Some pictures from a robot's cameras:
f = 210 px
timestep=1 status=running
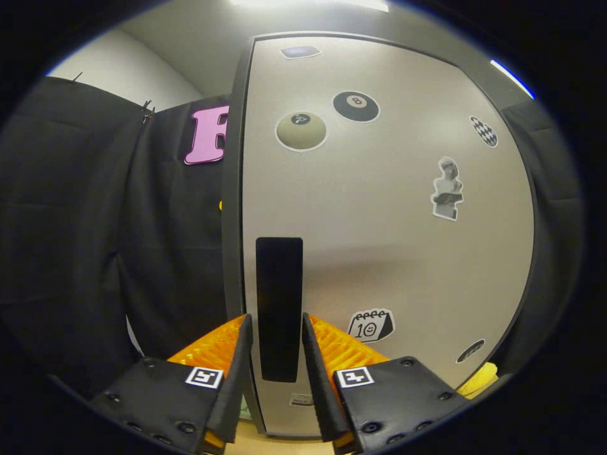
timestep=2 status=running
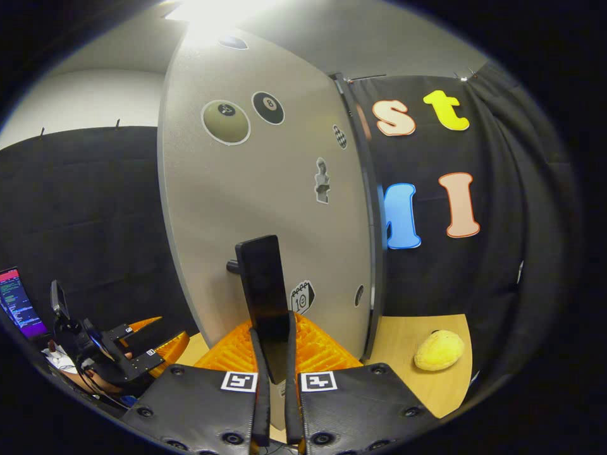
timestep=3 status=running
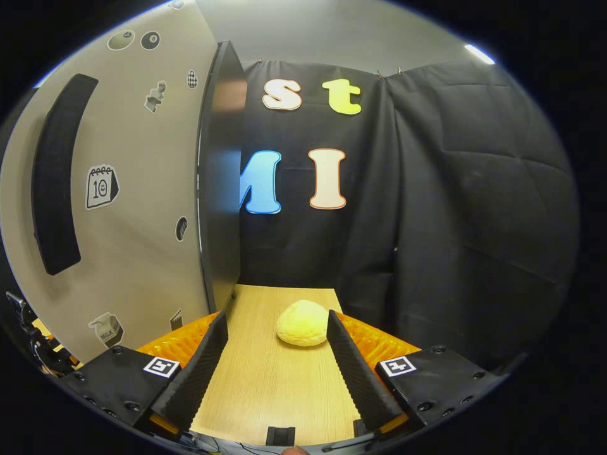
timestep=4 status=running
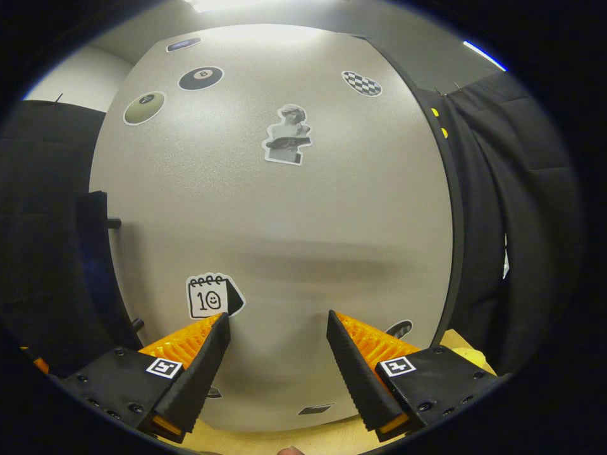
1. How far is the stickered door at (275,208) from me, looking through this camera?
About 15.0 cm
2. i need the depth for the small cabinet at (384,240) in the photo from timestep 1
About 14.6 cm
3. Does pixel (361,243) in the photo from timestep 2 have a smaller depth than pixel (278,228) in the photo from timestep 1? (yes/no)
No
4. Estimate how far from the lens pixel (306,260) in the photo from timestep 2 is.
About 19.6 cm
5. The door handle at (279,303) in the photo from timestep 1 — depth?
About 13.0 cm
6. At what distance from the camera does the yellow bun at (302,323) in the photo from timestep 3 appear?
About 46.3 cm
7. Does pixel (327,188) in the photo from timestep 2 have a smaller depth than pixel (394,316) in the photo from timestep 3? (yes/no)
Yes
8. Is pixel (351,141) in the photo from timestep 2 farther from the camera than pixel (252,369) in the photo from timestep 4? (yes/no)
Yes
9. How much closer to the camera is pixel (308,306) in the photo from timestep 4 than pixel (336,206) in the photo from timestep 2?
9.7 cm
